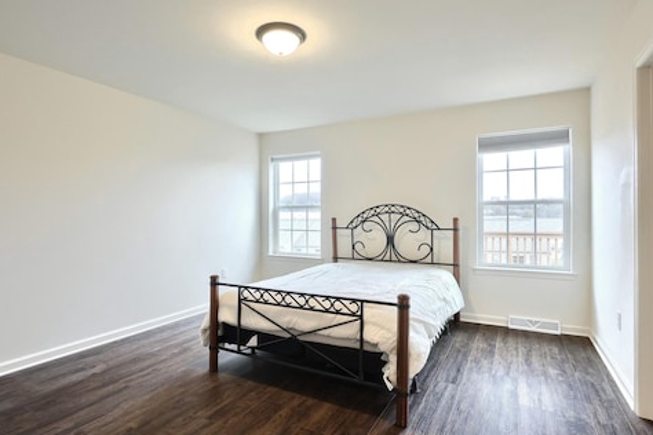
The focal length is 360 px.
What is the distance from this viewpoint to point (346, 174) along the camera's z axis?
4694 mm

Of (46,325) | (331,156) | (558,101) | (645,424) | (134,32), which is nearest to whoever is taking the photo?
(645,424)

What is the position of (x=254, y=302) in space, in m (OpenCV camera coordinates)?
(-0.53, 0.61, 2.63)

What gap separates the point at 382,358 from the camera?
2239 mm

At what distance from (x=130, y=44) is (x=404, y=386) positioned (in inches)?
114

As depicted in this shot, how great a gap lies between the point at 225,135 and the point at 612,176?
4075mm

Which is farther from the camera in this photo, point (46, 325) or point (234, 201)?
point (234, 201)

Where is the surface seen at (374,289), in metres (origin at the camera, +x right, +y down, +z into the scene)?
(0.37, 0.56, 2.84)

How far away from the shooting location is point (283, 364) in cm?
258

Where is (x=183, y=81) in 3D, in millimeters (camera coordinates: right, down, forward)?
(-1306, -1247, 3267)

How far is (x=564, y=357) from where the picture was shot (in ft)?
9.76

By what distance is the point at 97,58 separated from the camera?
9.06 feet

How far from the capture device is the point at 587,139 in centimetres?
346

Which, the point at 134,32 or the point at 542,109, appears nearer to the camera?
the point at 134,32

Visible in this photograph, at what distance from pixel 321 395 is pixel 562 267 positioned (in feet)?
9.18

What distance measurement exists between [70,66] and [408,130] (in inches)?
133

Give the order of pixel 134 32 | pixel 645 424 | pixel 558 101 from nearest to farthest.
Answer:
pixel 645 424, pixel 134 32, pixel 558 101

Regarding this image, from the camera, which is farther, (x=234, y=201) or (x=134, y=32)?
(x=234, y=201)

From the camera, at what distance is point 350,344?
2.31 metres

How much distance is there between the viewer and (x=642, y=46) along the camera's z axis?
1980 mm

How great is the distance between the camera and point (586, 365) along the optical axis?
2807mm

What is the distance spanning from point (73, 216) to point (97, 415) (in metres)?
1.74

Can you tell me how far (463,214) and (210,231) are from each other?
302 cm
